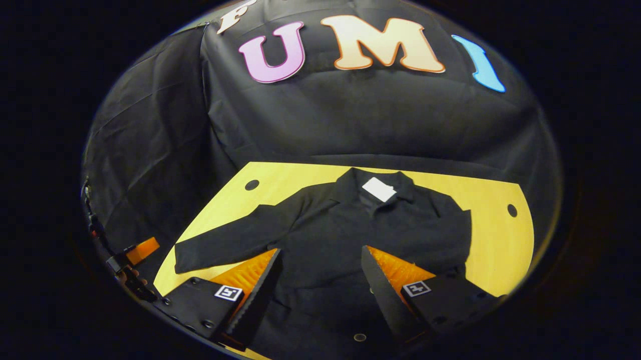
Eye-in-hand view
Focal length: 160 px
Tell me if the surface at (328,305) is nearer to the camera than 100 mm. Reply YES or NO.
NO
Check whether the camera can see a black collared garment. Reply YES or NO.
YES
Give the pixel coordinates of the white neck label.
(379,190)
Am I right that the surface at (349,205) is closer to the camera than the surface at (323,122), or not? Reply YES or NO.
YES
